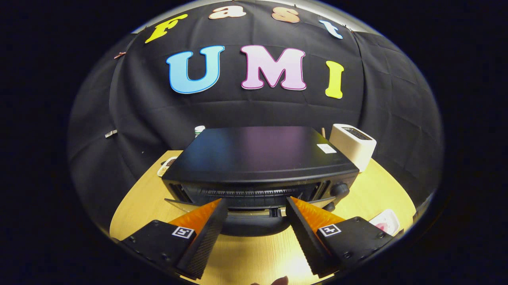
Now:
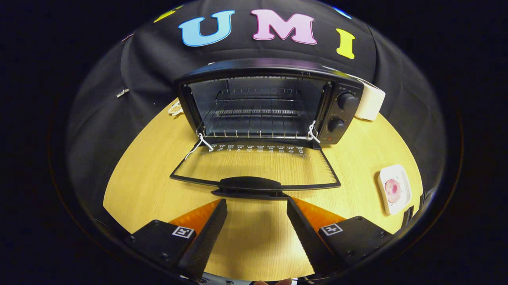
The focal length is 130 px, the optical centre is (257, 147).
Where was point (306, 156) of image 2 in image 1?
hidden
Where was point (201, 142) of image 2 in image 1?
hidden
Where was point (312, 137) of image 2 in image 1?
hidden
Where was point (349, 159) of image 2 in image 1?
hidden
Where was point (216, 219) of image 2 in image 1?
on the gripper
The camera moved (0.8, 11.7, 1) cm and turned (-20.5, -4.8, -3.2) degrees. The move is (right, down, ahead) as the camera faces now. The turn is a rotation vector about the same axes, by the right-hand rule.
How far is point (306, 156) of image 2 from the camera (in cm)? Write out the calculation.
In image 1: hidden, so can't triangulate
Depth ≈ 29.4 cm
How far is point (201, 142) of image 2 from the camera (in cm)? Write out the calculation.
In image 1: hidden, so can't triangulate
Depth ≈ 30.0 cm
